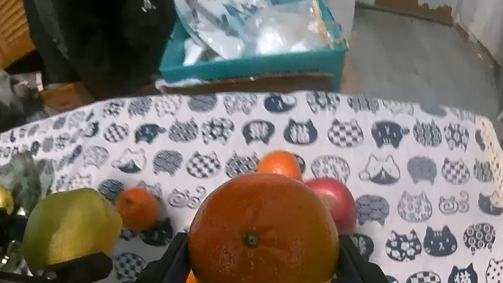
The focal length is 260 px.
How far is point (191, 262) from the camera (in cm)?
10.1
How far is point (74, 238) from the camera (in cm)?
11.9
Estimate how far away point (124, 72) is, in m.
0.612
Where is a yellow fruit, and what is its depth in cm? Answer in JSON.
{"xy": [73, 224], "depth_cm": 12.1}
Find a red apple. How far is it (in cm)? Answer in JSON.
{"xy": [336, 196], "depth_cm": 20.6}
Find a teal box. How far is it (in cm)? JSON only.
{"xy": [327, 59], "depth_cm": 42.0}
